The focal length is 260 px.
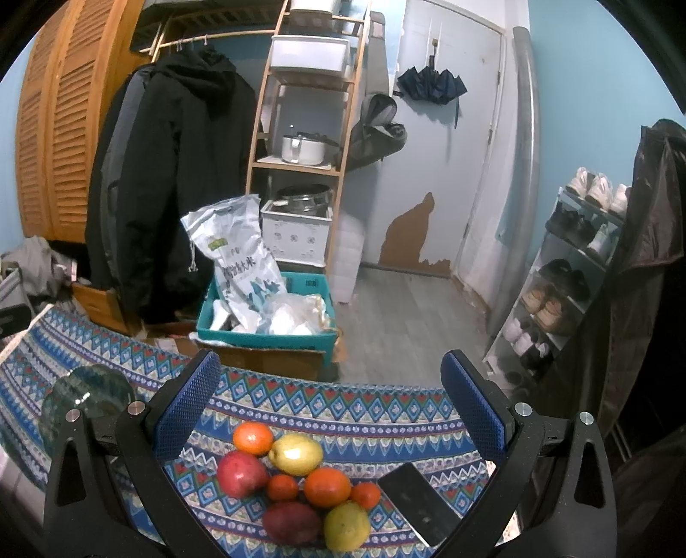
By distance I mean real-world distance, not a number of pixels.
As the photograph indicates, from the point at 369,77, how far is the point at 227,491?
105.8cm

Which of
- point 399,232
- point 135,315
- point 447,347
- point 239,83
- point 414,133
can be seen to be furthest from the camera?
point 399,232

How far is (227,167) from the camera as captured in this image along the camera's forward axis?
2.377 feet

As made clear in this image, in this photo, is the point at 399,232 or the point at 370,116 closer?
the point at 370,116

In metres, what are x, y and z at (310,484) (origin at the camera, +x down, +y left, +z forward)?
(0.284, 0.029, 0.282)

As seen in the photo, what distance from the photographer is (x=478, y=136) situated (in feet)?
4.43

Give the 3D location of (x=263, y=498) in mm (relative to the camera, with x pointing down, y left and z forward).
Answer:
(322, 100, 278)

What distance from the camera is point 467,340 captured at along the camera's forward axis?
1.25 metres

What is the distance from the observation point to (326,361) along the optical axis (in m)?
0.68

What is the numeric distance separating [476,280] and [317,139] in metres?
1.42

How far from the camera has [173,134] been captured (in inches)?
21.22

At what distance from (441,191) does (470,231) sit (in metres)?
0.37

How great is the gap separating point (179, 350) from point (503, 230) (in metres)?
1.78

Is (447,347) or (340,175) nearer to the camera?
(340,175)

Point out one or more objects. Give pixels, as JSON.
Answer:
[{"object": "phone", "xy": [418, 502]}]

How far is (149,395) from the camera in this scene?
0.37m

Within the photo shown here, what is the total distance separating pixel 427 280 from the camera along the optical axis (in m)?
1.78

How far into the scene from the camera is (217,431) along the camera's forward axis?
353mm
